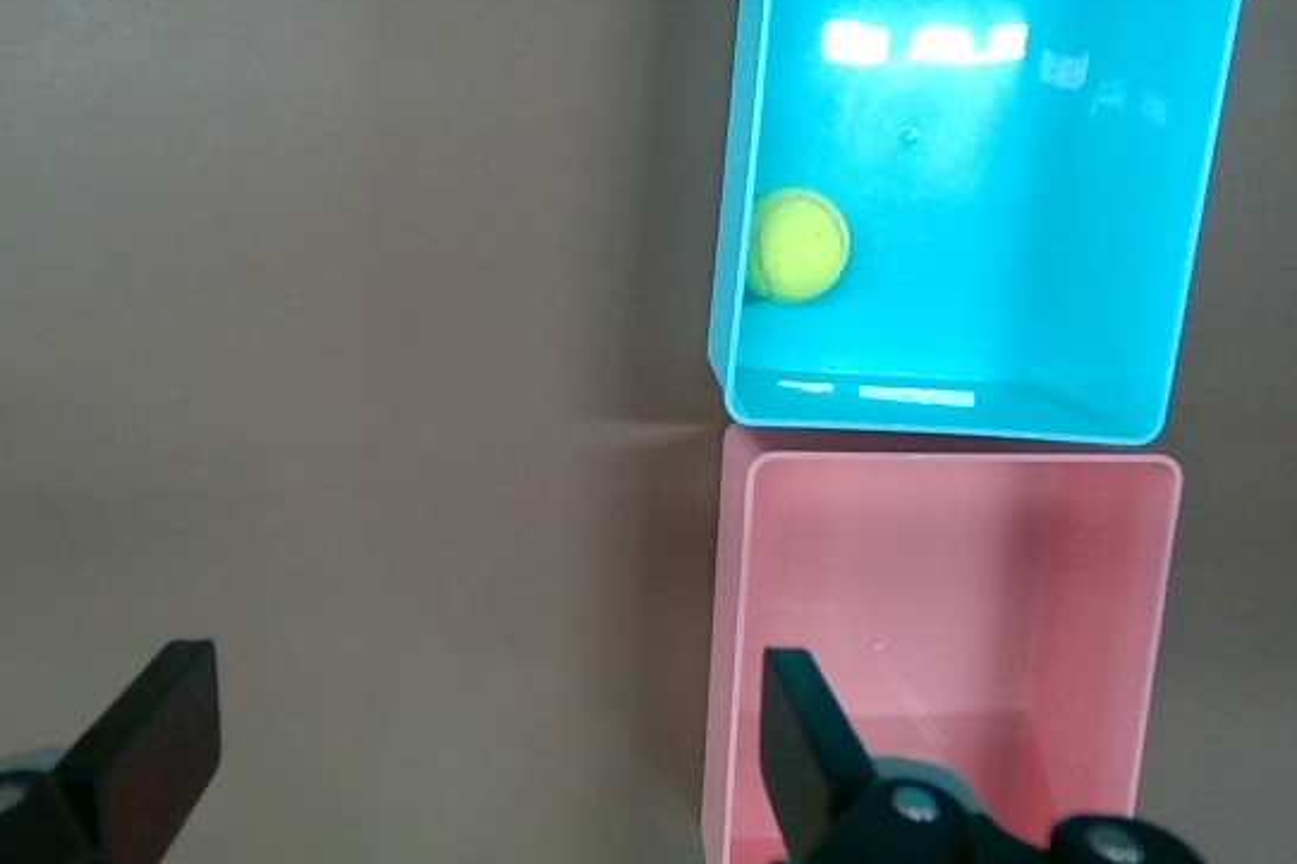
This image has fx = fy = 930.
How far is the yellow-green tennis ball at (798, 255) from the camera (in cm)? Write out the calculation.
Real span ≈ 6.4 cm
Endpoints: (798, 190), (798, 302)
Span in pixels = 302 - 190 = 112 px
Depth = focal length × real span / span in pixels = 930 × 6.4 / 112 = 53.1 cm
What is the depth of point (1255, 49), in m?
0.56
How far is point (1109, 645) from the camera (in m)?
0.55
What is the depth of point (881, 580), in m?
0.60
